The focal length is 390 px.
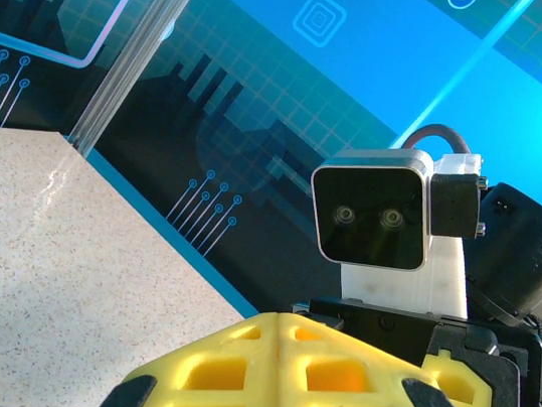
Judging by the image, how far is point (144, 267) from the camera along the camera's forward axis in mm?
618

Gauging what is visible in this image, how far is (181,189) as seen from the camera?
788 mm

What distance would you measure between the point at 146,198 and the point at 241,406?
31.56 inches

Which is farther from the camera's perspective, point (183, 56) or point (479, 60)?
point (183, 56)

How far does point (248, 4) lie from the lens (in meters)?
0.706

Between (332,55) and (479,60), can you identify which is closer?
(479,60)

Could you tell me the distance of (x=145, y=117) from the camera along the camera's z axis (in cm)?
79.6

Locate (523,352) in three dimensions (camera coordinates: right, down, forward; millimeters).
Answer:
(91, 53, 141)

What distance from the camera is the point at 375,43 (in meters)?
0.646

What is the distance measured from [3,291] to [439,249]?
0.455 meters

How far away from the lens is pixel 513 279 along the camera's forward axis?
0.190 metres

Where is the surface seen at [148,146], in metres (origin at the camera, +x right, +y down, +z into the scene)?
(-0.252, -0.117, 0.802)

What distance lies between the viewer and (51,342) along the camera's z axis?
0.416 metres

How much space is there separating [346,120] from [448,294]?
0.554 m

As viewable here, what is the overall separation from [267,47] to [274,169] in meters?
0.222

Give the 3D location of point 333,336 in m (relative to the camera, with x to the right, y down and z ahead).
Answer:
(0.012, 0.026, 0.077)

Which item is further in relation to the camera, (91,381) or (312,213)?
(312,213)

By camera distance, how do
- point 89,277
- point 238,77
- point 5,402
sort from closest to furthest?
point 5,402
point 89,277
point 238,77

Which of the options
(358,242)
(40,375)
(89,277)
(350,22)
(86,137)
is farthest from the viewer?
(86,137)

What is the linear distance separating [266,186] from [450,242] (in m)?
0.587

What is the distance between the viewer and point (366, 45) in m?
0.651

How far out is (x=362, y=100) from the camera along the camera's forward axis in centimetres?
66.3

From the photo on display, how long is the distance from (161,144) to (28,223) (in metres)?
0.319
